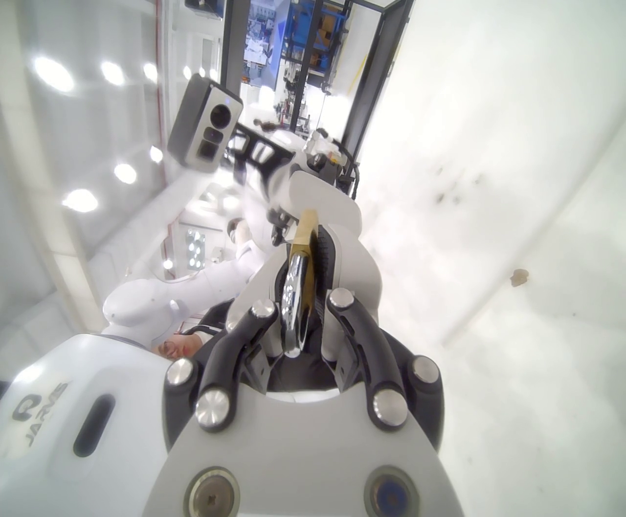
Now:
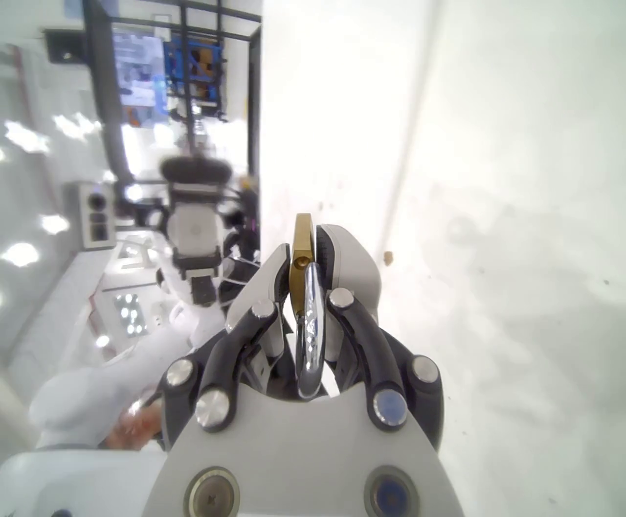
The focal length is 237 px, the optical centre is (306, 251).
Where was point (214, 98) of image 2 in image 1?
[324, 68]
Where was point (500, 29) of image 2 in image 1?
out of view
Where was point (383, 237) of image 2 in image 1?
[519, 253]
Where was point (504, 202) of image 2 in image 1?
out of view
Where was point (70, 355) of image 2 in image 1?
[140, 266]
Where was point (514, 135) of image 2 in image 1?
out of view
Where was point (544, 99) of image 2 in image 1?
out of view
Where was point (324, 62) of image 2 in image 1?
[498, 41]
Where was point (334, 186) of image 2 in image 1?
[465, 180]
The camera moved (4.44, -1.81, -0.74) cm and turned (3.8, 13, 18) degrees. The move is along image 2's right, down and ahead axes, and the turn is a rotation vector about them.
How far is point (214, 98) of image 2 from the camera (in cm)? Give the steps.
In image 1: (324, 68)
Lens distortion: too large to triangulate
Depth by eye ~ 309.7 cm
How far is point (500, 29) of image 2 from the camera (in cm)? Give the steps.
In image 1: out of view, so can't triangulate
Depth by eye ~ 10.3 cm
